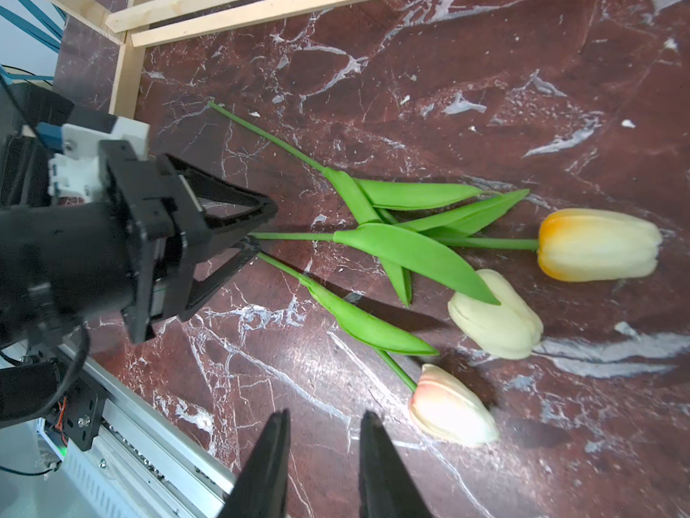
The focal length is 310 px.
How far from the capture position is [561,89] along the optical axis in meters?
0.191

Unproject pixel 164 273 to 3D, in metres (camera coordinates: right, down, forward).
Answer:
(-0.095, 0.007, 0.155)

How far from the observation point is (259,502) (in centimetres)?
6.3

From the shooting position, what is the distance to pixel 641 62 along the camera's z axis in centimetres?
17.8

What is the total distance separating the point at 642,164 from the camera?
175 mm

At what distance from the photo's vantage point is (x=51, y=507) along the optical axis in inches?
14.87

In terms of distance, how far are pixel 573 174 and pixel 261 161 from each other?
0.759 feet

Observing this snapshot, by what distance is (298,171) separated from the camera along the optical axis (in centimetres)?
26.3

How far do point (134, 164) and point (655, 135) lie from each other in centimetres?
27.0

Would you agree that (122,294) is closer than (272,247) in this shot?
Yes

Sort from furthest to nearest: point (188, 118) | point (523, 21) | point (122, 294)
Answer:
point (188, 118) > point (523, 21) > point (122, 294)

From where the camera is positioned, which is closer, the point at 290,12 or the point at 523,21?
the point at 523,21

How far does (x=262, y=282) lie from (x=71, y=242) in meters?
0.150

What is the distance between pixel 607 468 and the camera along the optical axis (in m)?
0.174

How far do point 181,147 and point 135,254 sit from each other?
230mm

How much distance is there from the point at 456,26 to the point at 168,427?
1.353 feet

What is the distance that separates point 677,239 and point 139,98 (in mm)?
503

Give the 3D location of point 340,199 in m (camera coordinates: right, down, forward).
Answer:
(-0.004, -0.044, 0.245)

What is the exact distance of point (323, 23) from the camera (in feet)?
0.857

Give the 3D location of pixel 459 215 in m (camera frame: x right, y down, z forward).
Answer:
(0.067, -0.025, 0.189)

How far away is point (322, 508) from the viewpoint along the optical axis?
23.4cm

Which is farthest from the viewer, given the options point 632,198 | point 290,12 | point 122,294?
point 290,12

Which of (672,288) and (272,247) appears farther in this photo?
(272,247)
